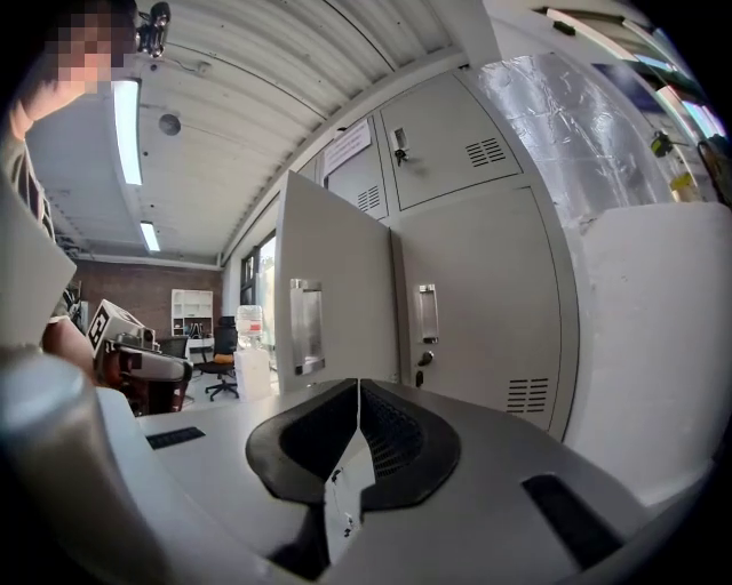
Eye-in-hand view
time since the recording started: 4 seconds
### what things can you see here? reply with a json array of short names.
["grey lockers", "keys", "ceiling lights", "office chair", "water bottle", "white shelf", "silver foil sheet", "person", "black and grey gripper"]

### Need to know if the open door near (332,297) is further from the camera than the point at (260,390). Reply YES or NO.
NO

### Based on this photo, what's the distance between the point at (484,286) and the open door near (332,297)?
Approx. 24.4 cm

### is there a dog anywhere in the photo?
no, there's no dog in view.

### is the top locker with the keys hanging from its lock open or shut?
that top locker is shut.

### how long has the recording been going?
4 seconds

